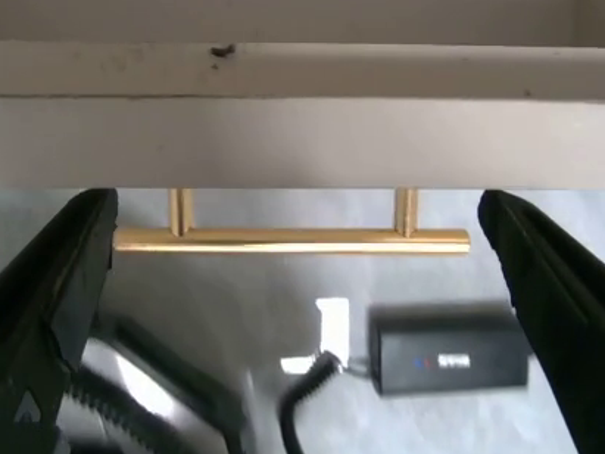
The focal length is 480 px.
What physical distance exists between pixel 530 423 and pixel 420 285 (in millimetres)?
291

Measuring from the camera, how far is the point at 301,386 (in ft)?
2.286

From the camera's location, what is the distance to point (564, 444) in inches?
30.69

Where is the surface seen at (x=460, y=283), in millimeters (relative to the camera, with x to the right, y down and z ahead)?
(216, 78, 687)

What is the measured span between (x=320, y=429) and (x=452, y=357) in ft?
0.718

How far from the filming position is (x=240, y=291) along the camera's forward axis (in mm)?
650

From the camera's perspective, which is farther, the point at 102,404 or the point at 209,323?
the point at 209,323

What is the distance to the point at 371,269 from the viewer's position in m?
0.671

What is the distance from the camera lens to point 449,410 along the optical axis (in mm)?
733

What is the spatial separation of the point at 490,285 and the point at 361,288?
18.4cm

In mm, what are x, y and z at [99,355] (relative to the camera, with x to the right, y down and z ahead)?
(-169, 107, 391)

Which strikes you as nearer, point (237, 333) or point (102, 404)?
point (102, 404)

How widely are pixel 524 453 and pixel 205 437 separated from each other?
0.569m

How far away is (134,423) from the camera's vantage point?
0.394 m

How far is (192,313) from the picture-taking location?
0.652m

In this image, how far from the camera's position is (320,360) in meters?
0.688

